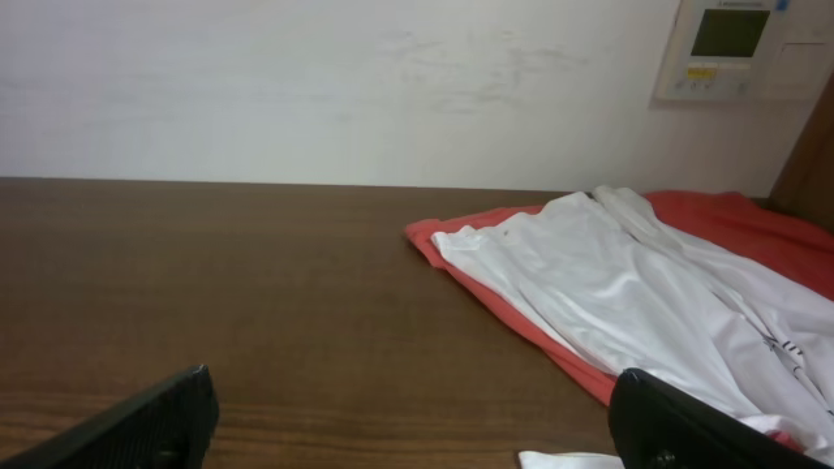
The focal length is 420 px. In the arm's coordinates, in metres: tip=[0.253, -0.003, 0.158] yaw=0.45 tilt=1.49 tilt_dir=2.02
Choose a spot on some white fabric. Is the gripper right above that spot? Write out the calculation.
White fabric: at (656, 304)
Spot straight below the gripper: below the image
Offset right in the image: about 0.220 m
Offset up in the image: about 0.234 m
Image right, in the arm's axes = (cos(yaw), sin(yaw)) = (cos(0.45), sin(0.45)) = (0.900, 0.435)
Image up, in the arm's axes = (-sin(yaw), cos(yaw)) = (-0.435, 0.900)
Move = offset right * image right + offset up * image up = 0.220 * (0.900, 0.435) + 0.234 * (-0.435, 0.900) = (0.096, 0.306) m
Goal = tip + move = (0.253, -0.003) + (0.096, 0.306) = (0.349, 0.303) m
Distance to move = sqrt(0.096^2 + 0.306^2) = 0.321 m
Lined up (within 0.02 m)? 0.321 >= 0.02, so no
